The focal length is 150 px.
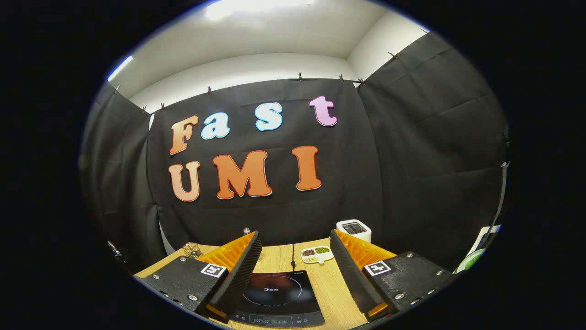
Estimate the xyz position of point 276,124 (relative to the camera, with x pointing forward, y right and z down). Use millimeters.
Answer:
(890, -113, -315)

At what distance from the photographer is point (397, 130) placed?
751 millimetres

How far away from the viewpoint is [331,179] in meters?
0.864

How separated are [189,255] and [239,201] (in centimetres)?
48.8

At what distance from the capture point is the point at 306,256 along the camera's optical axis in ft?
1.826

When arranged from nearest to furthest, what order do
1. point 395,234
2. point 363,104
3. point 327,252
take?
point 327,252 → point 395,234 → point 363,104

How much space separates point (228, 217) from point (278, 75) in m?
1.777

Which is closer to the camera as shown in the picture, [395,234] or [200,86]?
[395,234]

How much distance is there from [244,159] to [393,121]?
1.015 m

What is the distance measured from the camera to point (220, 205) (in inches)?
31.16

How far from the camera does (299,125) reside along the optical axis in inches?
35.42

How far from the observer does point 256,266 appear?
1.628 ft

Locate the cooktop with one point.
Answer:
(277, 297)

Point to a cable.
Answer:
[292,261]

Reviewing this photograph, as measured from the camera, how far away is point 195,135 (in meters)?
0.829

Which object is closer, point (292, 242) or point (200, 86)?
point (292, 242)

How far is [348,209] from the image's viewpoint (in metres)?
0.843

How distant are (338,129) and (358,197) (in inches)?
20.63

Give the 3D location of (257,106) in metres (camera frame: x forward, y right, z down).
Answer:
(0.906, -0.248, -0.484)
